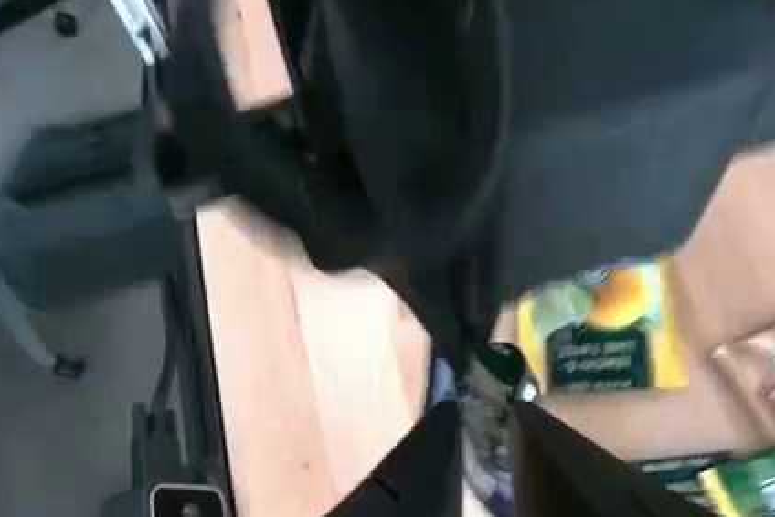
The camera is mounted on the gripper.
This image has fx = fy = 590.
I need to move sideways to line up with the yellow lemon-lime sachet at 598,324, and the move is 6 cm to the right.
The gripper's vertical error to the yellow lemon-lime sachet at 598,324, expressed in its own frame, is 3 cm down.
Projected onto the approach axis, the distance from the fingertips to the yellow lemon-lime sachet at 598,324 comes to 14 cm.
